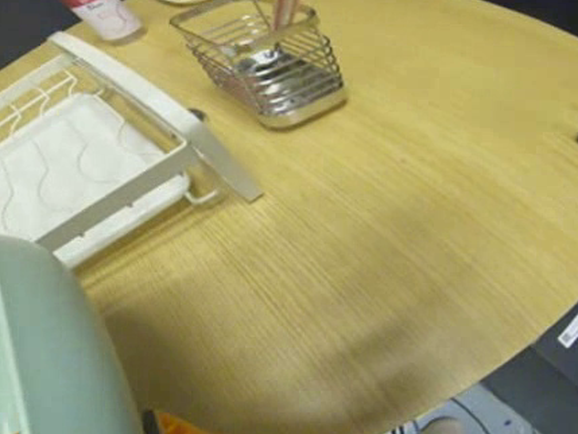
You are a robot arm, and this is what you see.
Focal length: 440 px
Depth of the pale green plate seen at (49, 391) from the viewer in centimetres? about 7.3cm
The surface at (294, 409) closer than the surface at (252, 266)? yes
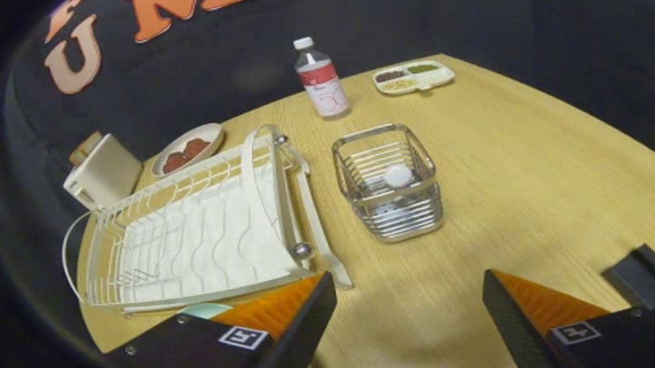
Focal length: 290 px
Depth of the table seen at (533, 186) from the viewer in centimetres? about 24.9cm
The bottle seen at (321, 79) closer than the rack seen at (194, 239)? no
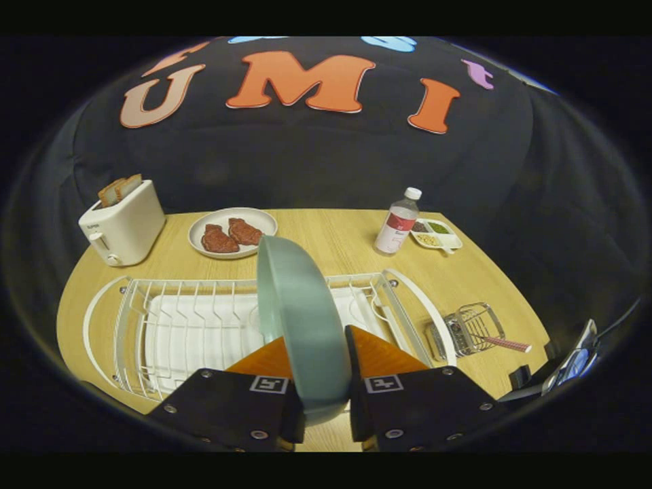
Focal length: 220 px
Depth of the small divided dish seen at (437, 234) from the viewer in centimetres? about 58.2cm
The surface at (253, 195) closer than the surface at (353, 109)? no
